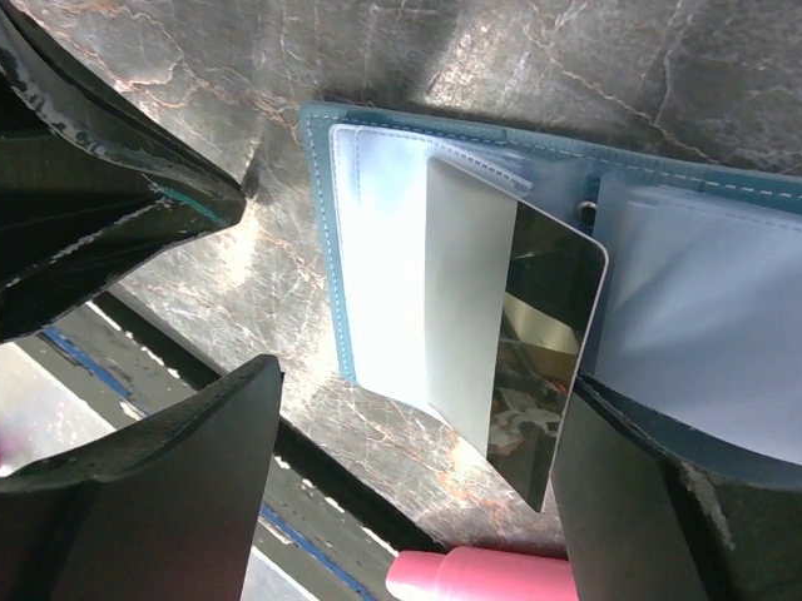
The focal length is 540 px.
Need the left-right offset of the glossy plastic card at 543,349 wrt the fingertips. 30 mm to the right
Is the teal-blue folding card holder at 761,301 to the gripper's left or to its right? right
